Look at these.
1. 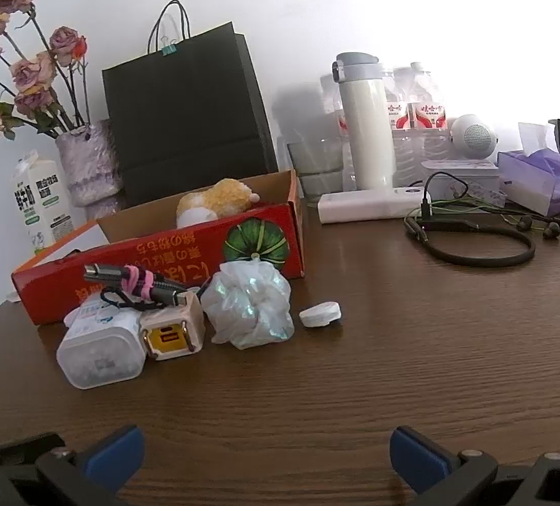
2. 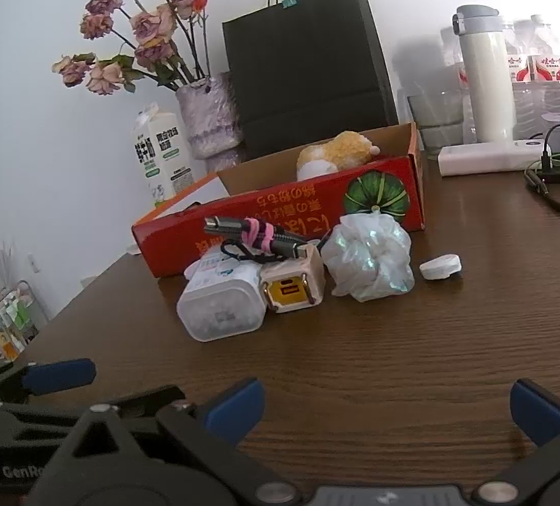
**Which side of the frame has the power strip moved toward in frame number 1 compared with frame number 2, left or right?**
left

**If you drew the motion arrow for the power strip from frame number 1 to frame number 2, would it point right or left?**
right

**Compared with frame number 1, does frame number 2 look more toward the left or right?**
left

